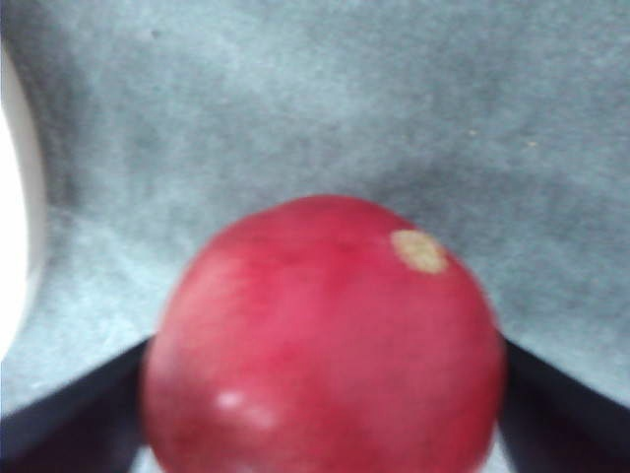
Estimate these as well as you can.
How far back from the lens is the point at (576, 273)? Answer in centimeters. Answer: 12.4 centimeters
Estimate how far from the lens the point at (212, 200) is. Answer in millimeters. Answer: 139 millimeters
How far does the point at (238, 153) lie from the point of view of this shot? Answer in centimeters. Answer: 13.2 centimeters
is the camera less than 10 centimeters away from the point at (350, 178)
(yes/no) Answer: No
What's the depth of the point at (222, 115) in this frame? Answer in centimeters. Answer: 13.0 centimeters
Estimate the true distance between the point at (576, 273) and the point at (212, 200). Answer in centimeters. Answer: 10.8 centimeters
